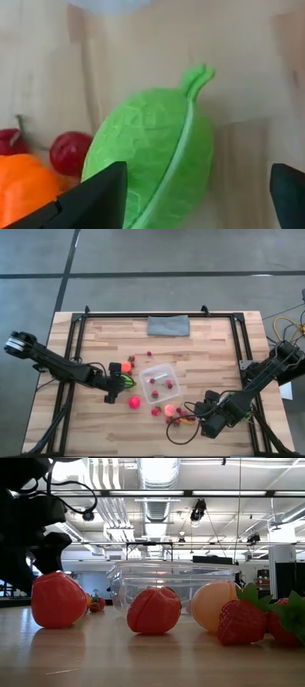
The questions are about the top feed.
1. Which lies nearer to the arm's fingertips, the green ribbed fruit at (x=155, y=168) or the orange ball at (x=1, y=194)? Tell me briefly.
That would be the green ribbed fruit.
